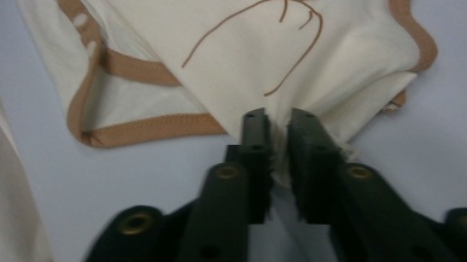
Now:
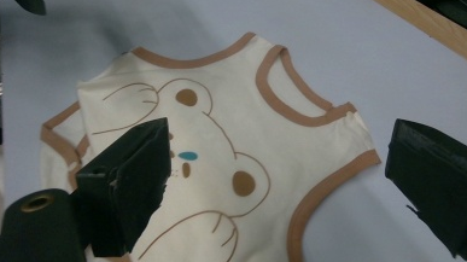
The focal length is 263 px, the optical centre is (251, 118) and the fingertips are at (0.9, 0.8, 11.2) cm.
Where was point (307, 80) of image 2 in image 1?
out of view
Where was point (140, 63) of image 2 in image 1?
out of view
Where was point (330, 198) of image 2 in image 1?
out of view
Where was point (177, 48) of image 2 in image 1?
out of view
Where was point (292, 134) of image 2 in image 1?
out of view
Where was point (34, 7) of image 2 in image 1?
out of view
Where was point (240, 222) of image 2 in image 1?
[317, 4]
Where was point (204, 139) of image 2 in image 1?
out of view
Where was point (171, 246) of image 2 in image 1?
[226, 43]
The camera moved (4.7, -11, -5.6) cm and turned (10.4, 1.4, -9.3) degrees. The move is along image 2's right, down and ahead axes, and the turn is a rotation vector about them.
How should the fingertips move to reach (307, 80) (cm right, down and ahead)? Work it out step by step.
In image 1: out of view, so can't triangulate
Depth by eye ~ 29.8 cm
Right of the camera = (x - centre x) * depth / focal length = (307 - 251) * 29.8 / 263 = 6.3 cm
Down from the camera = (y - centre y) * depth / focal length = (80 - 118) * 29.8 / 263 = -4.3 cm
From the fingertips = (right, down, depth) - fingertips = (6.3, -4.3, 29.8) - (0.9, 0.8, 11.2) = (5.4, -5.1, 18.6) cm
Between the fingers? no
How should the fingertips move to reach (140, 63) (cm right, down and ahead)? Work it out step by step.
In image 1: out of view, so can't triangulate
Depth by eye ~ 29.5 cm
Right of the camera = (x - centre x) * depth / focal length = (140 - 251) * 29.5 / 263 = -12.5 cm
Down from the camera = (y - centre y) * depth / focal length = (63 - 118) * 29.5 / 263 = -6.2 cm
From the fingertips = (right, down, depth) - fingertips = (-12.5, -6.2, 29.5) - (0.9, 0.8, 11.2) = (-13.4, -7.0, 18.3) cm
Between the fingers? no
